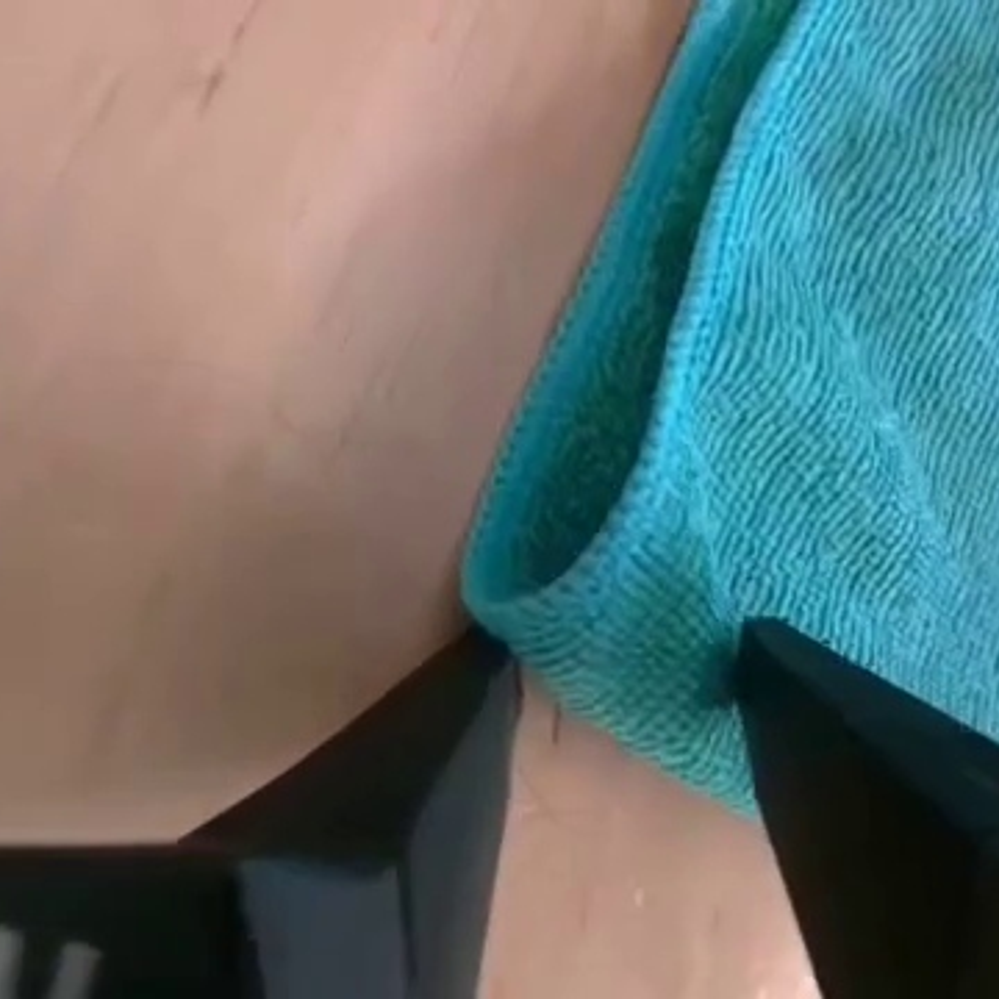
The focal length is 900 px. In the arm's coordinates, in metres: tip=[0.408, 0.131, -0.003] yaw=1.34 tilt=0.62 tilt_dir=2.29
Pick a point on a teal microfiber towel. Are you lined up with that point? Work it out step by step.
Teal microfiber towel: at (972, 406)
Where the gripper would land if lowered vertically: (628, 656)
Gap right in the image ~ 0.064 m
Gap up in the image ~ 0.038 m
Image right, in the arm's axes = (cos(yaw), sin(yaw)) = (cos(1.34), sin(1.34)) = (0.229, 0.973)
Image up, in the arm's axes = (-sin(yaw), cos(yaw)) = (-0.973, 0.229)
Move = gap right * image right + gap up * image up = 0.064 * (0.229, 0.973) + 0.038 * (-0.973, 0.229) = (-0.022, 0.071) m
New position = tip + move = (0.408, 0.131) + (-0.022, 0.071) = (0.386, 0.202) m
Distance to move = sqrt((-0.022)**2 + 0.071**2) = 0.074 m
Lined up (within 0.02 m)? 0.074 >= 0.02, so no
